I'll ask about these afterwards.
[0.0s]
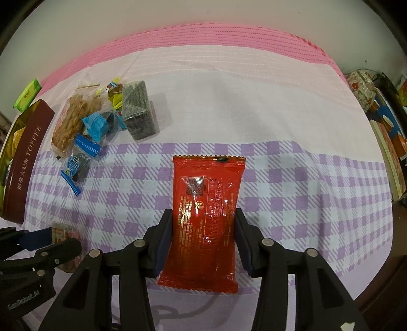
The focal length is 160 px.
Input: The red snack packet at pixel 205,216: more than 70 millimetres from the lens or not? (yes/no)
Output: Yes.
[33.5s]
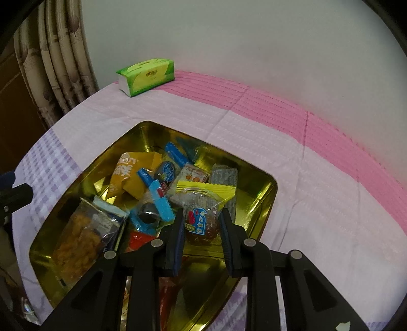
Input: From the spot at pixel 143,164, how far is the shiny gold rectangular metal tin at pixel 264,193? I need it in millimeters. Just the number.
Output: 136
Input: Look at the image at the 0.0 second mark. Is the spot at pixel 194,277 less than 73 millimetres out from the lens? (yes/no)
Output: No.
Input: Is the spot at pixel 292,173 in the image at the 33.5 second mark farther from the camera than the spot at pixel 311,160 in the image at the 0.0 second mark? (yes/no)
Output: Yes.
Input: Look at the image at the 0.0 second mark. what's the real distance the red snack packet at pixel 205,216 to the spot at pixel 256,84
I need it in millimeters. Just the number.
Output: 187
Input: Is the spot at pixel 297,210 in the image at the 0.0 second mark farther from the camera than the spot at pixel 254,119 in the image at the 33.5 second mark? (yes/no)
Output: No.
